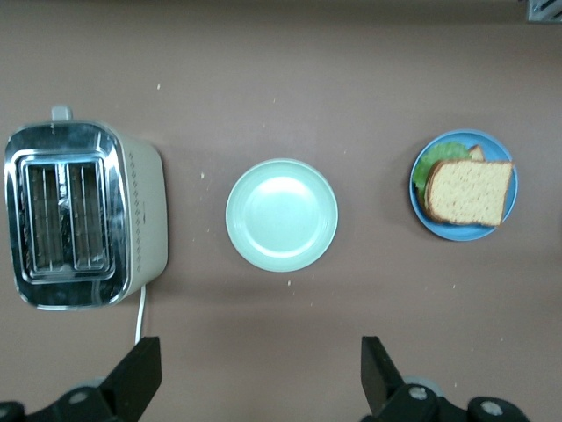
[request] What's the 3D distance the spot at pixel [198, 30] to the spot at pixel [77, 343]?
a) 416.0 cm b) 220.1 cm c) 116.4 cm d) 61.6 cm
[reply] d)
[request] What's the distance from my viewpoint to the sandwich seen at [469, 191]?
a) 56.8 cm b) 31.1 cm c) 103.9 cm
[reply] a)
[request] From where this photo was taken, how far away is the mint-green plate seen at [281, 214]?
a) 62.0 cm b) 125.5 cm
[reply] a)
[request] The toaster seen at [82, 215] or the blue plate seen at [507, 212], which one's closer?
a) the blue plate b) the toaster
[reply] b)
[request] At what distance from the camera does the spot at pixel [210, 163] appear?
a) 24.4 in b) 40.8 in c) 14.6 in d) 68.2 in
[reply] a)
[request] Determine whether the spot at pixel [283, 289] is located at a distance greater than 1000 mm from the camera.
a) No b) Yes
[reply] a)
